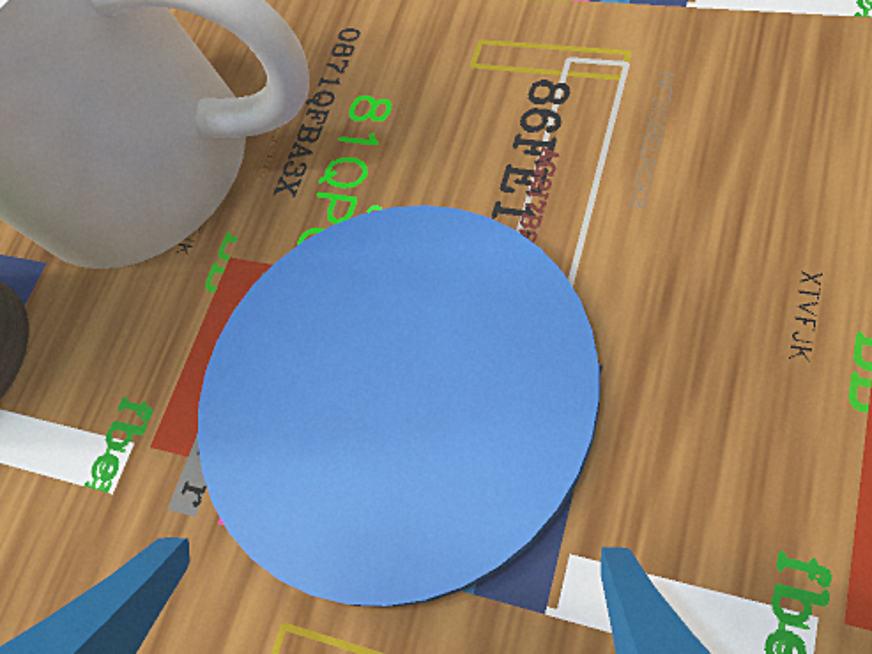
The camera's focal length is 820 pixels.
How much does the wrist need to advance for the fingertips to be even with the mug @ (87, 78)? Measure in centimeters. 5.0 cm
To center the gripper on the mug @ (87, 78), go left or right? left
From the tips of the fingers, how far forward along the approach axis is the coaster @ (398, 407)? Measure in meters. 0.045 m
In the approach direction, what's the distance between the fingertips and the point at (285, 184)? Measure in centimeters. 9.4 cm
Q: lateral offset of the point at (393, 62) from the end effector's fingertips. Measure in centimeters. left 1.1 cm
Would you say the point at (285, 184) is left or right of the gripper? left
